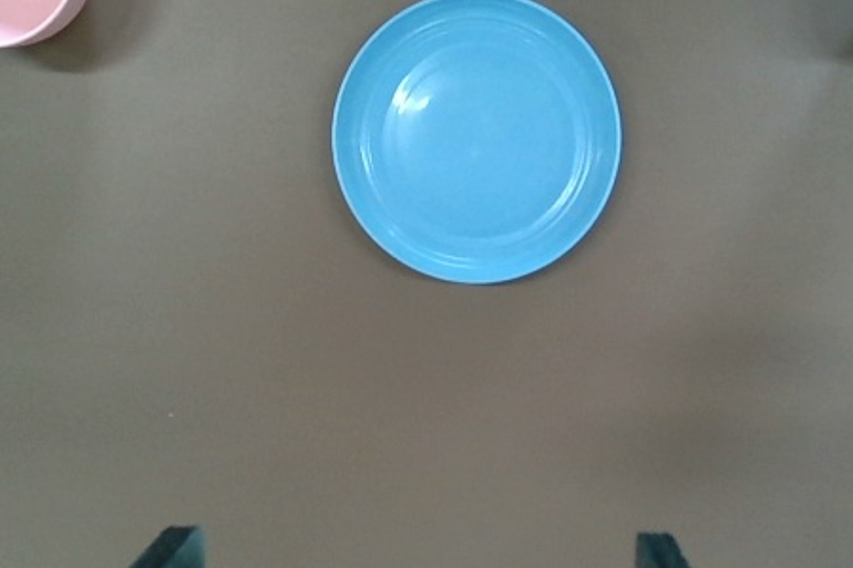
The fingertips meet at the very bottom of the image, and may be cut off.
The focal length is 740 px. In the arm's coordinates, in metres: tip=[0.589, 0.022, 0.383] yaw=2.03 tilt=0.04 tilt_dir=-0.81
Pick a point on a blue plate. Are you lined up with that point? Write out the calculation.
Blue plate: pixel (476, 137)
Going straight down, the gripper lands at: (475, 297)
Gap right in the picture ≈ 0.003 m
Gap up in the picture ≈ 0.117 m
Picture right, in the arm's axes = (cos(yaw), sin(yaw)) = (cos(2.03), sin(2.03)) = (-0.443, 0.896)
Picture up, in the arm's axes = (-sin(yaw), cos(yaw)) = (-0.896, -0.443)
Move = gap right × picture right + gap up × picture up = 0.003 × (-0.443, 0.896) + 0.117 × (-0.896, -0.443) = (-0.106, -0.049) m
Target = tip + move = (0.589, 0.022) + (-0.106, -0.049) = (0.483, -0.027) m
Length of the move = √((-0.106)² + (-0.049)²) = 0.117 m
Lined up (within 0.02 m)? 0.117 ≥ 0.02, so no
